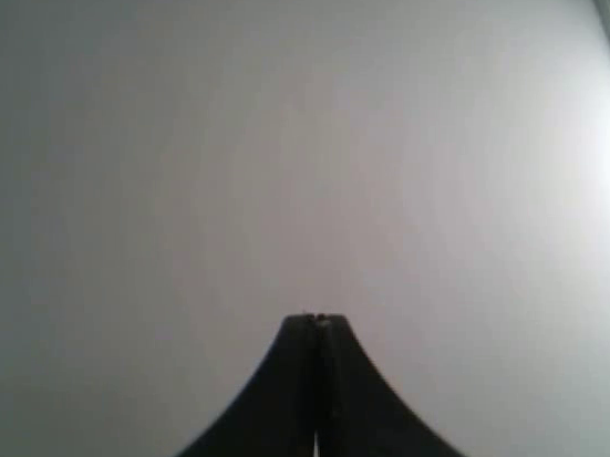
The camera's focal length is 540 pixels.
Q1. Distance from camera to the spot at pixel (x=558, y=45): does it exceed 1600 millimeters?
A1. no

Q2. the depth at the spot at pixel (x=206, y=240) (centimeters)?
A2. Relative to the camera, the spot at pixel (x=206, y=240) sits at a depth of 44.9 centimeters.

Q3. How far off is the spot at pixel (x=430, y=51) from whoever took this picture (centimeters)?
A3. From the viewpoint of this photo, the spot at pixel (x=430, y=51) is 61.0 centimeters away.

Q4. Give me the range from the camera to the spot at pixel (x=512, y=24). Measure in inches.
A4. From the viewpoint of this photo, the spot at pixel (x=512, y=24) is 26.3 inches away.

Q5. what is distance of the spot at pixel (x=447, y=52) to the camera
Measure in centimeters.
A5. The distance from the camera to the spot at pixel (x=447, y=52) is 61.8 centimeters.

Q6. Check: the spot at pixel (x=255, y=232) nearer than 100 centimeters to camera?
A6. yes

